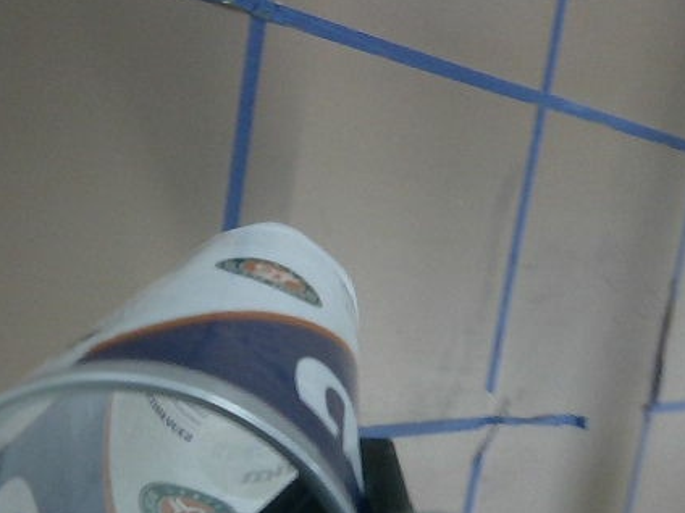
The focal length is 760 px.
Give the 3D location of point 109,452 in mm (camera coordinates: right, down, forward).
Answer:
(-63, 53, 199)

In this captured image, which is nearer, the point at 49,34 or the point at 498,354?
the point at 49,34

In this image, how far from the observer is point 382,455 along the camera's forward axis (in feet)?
0.472

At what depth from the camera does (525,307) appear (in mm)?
583

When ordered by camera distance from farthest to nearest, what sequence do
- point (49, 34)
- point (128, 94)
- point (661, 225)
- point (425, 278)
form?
point (661, 225), point (425, 278), point (128, 94), point (49, 34)

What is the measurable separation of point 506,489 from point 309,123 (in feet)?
1.170

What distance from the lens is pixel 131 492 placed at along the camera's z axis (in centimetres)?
19.8

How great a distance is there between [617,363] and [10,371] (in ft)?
1.713

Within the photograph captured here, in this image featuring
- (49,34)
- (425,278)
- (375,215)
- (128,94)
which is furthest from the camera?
(425,278)

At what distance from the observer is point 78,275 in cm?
36.0

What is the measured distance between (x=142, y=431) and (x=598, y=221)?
49.1cm

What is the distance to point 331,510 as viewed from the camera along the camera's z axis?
0.125m

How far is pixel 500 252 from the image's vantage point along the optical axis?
0.553m

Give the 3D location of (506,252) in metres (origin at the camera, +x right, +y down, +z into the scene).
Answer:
(0.118, -0.003, 0.557)

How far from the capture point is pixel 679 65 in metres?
0.649

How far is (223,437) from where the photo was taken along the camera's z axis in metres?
0.229

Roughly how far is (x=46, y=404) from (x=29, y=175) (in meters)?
0.183

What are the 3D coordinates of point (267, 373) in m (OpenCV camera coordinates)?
(-0.015, 0.023, 0.145)

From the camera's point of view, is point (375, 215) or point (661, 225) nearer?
point (375, 215)

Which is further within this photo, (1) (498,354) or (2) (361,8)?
(1) (498,354)

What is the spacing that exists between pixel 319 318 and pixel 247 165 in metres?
0.236

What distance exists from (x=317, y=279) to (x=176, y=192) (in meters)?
0.185

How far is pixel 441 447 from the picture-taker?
55.4cm
